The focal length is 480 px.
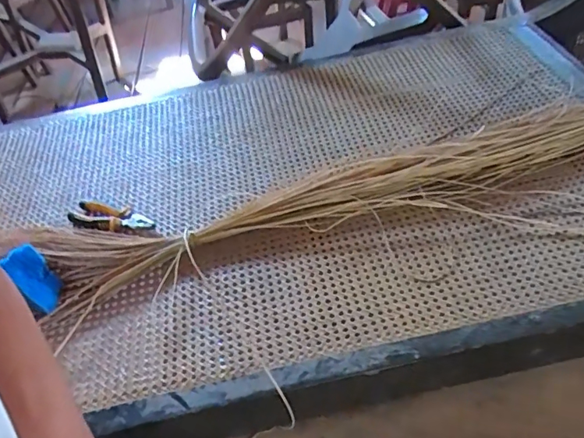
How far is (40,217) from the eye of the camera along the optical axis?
85.3 centimetres

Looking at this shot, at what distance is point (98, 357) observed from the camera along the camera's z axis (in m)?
0.64

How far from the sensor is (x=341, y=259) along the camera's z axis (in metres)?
0.70

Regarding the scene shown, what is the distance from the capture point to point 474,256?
0.67 m

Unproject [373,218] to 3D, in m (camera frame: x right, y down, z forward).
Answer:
(0.125, -0.001, 0.735)

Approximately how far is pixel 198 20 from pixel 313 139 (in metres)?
0.80

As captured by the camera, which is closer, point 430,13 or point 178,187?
point 178,187

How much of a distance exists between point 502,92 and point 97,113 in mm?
851

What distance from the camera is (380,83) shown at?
99.6cm

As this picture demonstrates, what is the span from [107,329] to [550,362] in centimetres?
60.7

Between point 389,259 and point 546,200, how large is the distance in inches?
10.17

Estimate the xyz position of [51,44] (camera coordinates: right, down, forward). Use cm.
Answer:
(-123.4, -89.3, 244.4)

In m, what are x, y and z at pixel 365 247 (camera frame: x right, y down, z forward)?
(0.109, 0.042, 0.706)

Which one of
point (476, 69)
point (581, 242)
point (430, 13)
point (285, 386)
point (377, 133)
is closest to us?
point (285, 386)

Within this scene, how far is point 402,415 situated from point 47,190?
75.0cm

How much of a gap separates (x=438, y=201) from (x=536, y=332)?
0.765 feet

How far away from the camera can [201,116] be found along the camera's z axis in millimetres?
1007

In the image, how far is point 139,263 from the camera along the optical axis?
729mm

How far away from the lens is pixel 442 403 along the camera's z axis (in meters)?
0.64

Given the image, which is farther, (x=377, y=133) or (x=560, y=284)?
(x=377, y=133)

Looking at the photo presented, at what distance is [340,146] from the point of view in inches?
34.41

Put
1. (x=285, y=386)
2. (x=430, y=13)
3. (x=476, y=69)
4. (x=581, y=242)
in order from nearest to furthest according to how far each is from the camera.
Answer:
(x=285, y=386), (x=581, y=242), (x=476, y=69), (x=430, y=13)

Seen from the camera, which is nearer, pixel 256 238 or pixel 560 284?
pixel 560 284
